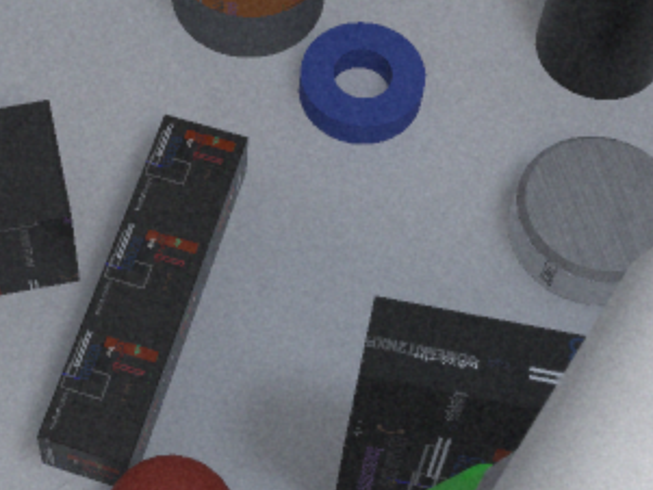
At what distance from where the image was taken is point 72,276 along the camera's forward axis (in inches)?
35.01

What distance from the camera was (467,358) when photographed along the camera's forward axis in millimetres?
701

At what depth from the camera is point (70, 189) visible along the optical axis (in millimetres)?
921

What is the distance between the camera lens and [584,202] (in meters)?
0.898
